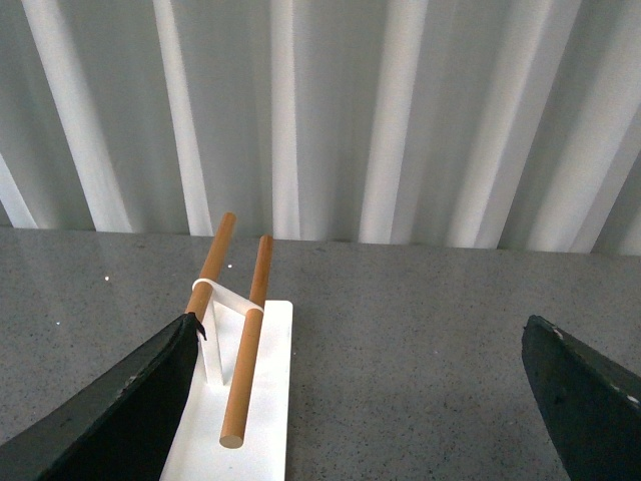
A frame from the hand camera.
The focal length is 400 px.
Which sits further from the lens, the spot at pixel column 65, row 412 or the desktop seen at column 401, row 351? The farther one is the desktop seen at column 401, row 351.
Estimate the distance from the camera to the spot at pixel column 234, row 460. It's about 335 mm away.
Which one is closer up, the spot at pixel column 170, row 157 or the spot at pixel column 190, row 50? That would be the spot at pixel column 190, row 50.
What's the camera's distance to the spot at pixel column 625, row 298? Roughly 567 mm.
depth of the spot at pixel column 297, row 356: Maybe 447 mm.
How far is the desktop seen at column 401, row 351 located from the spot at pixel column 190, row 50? Straight line: 448 mm.
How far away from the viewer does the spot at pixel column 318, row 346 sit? Close to 461 mm.
